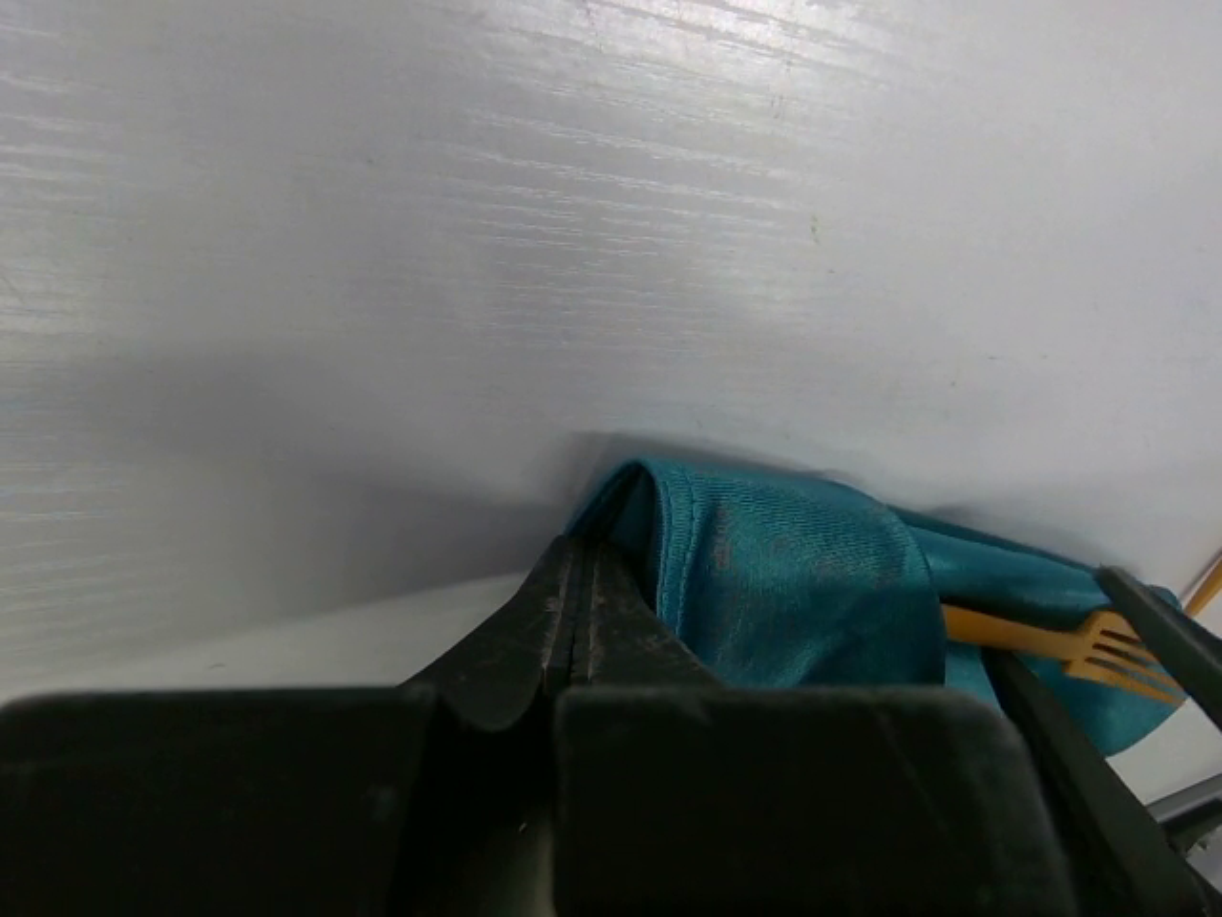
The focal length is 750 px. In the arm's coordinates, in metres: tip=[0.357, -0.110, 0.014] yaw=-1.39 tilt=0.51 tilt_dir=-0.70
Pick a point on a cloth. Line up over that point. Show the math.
Cloth: at (791, 581)
Going straight down, the gripper lands at: (581, 542)
Gap right in the image ≈ 0.038 m
Gap up in the image ≈ -0.008 m
Image right, in the arm's axes = (cos(yaw), sin(yaw)) = (cos(-1.39), sin(-1.39)) = (0.180, -0.984)
Image up, in the arm's axes = (-sin(yaw), cos(yaw)) = (0.984, 0.180)
Move = gap right · image right + gap up · image up = 0.038 · (0.180, -0.984) + (-0.008) · (0.984, 0.180) = (-0.001, -0.039) m
Target = tip + move = (0.357, -0.110) + (-0.001, -0.039) = (0.356, -0.149) m
Distance to move = √((-0.001)² + (-0.039)²) = 0.039 m
Lined up to begin with (within 0.02 m)? 0.039 ≥ 0.02, so no
